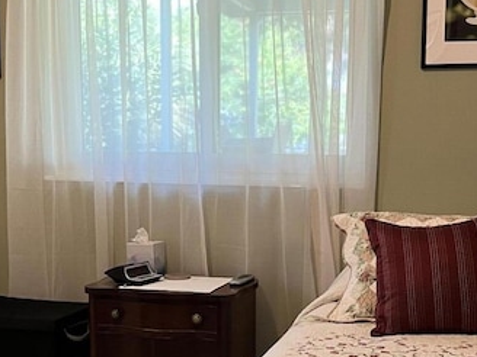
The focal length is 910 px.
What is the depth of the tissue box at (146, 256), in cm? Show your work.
Opposite edges: (126, 256), (166, 256)
Actual span ≈ 16.1 cm
Span in pixels = 166 - 126 = 40 px
Distance from the camera = focal length * actual span / span in pixels = 910 * 16.1 / 40 = 366.3 cm
